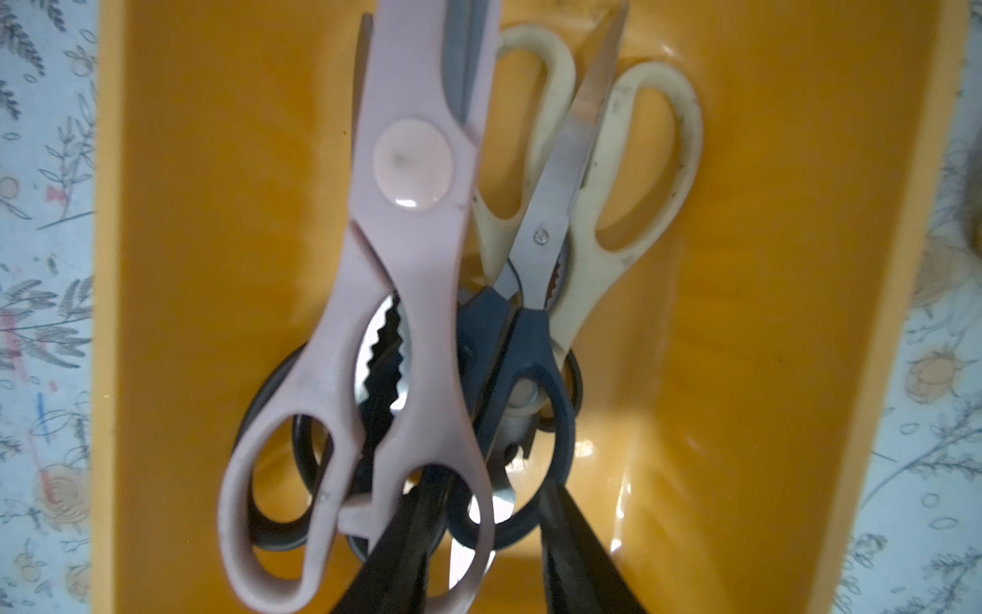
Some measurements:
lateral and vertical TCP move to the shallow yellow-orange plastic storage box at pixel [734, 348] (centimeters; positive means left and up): -7.3, 3.2
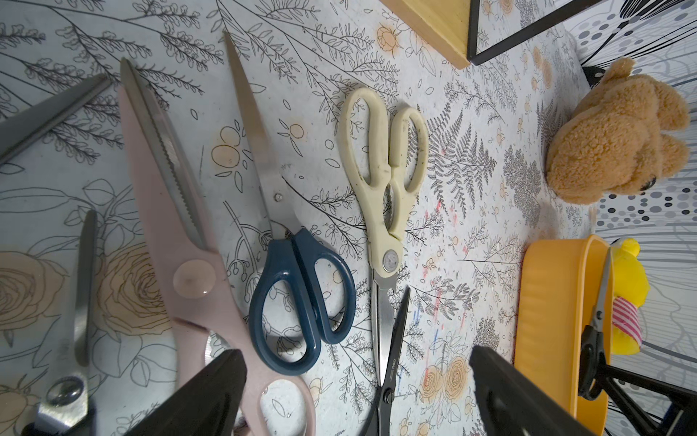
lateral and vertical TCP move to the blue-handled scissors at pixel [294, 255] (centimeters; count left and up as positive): 3.2, 1.2
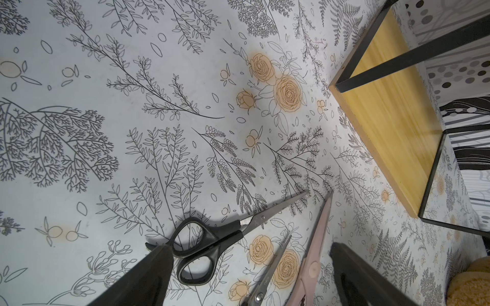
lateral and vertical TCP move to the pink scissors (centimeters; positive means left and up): -6.2, -13.8
